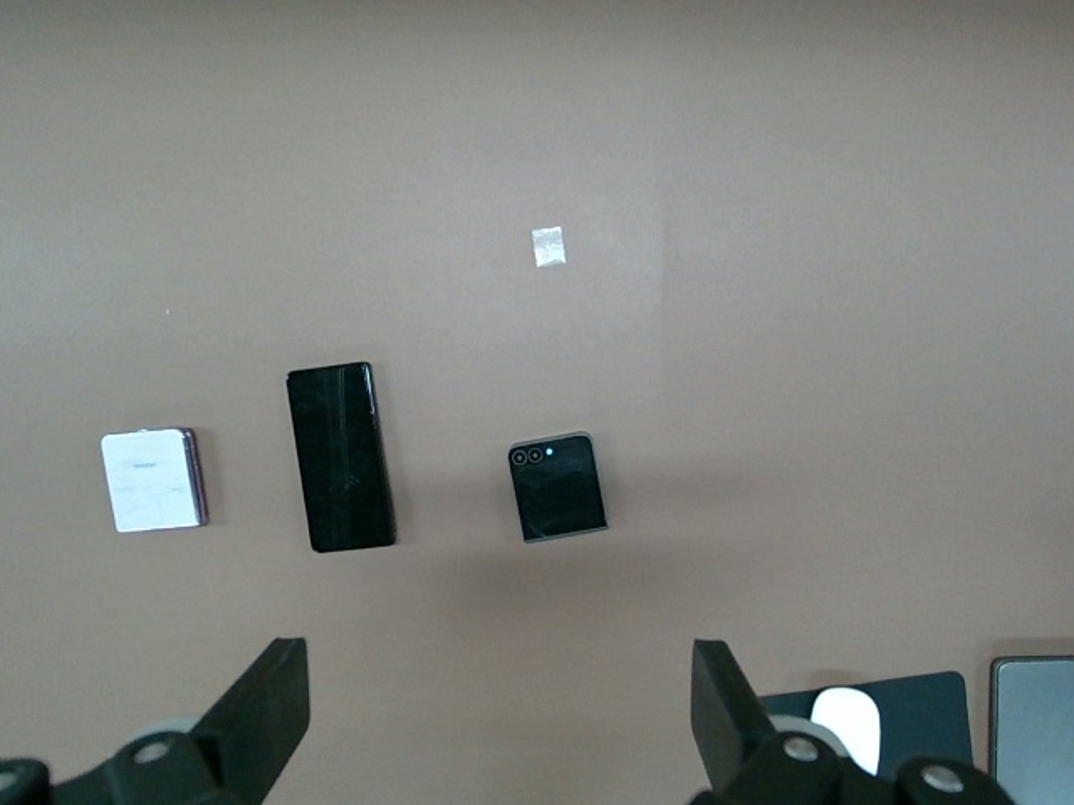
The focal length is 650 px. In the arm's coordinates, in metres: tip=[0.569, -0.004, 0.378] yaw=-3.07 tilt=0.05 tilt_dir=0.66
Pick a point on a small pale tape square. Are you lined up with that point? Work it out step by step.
Small pale tape square: at (549, 247)
Where the gripper would land: (550, 429)
Error right in the picture: about 0.001 m
Error up in the picture: about 0.150 m
Picture right, in the arm's axes = (cos(yaw), sin(yaw)) = (cos(-3.07), sin(-3.07)) = (-0.997, -0.072)
Picture up, in the arm's axes = (-sin(yaw), cos(yaw)) = (0.072, -0.997)
Move = error right * picture right + error up * picture up = 0.001 * (-0.997, -0.072) + 0.150 * (0.072, -0.997) = (0.010, -0.150) m
Goal = tip + move = (0.569, -0.004) + (0.010, -0.150) = (0.579, -0.154) m
Length of the move = sqrt(0.010^2 + (-0.150)^2) = 0.150 m
Lined up (within 0.02 m)? 0.150 >= 0.02, so no
